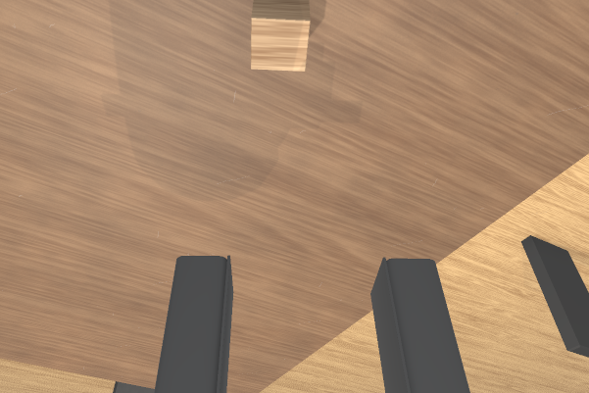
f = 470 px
How far must I push the gripper forward so the fingertips line up with the block? (Unit: millimetres) Digits only. 136
Which way must you shift to be aligned with the spot at pixel (x=220, y=6): left or right? left
How far does the arm still need to advance before the fingertips are even with the spot at pixel (x=79, y=168)? (Unit: millimetres) Digits only. 164
Relative to the hand, does the spot at pixel (x=79, y=168) fall on the left or right? left
By how much, and which way, is the block off to the side of the gripper? (Unit: millimetres) Digits only. Positive means right. -6
